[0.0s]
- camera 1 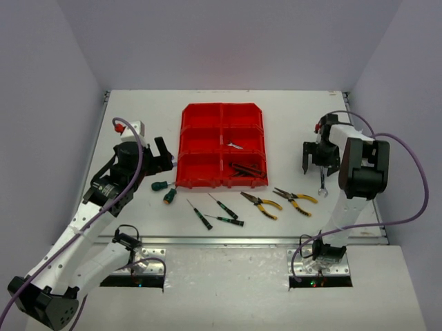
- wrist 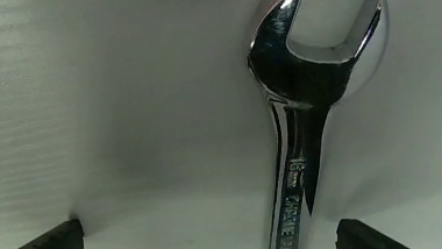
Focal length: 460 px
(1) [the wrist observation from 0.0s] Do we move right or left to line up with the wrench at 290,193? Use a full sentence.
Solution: Relative to the gripper, the wrench at 290,193 is on the right.
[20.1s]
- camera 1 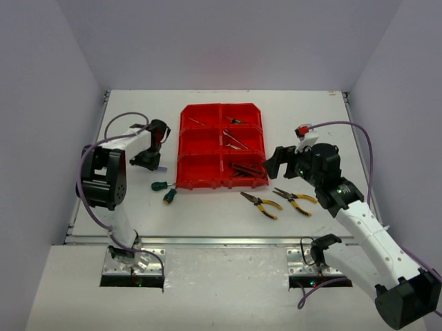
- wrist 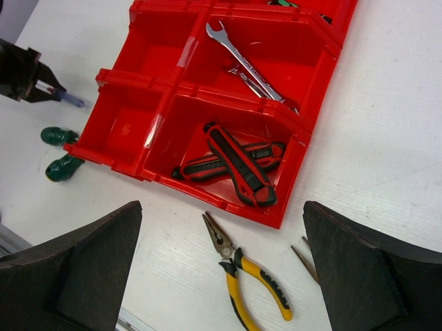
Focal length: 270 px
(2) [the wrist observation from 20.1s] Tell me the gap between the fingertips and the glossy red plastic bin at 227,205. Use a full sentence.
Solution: The Euclidean distance from the gripper fingertips to the glossy red plastic bin at 227,205 is 13.6cm.
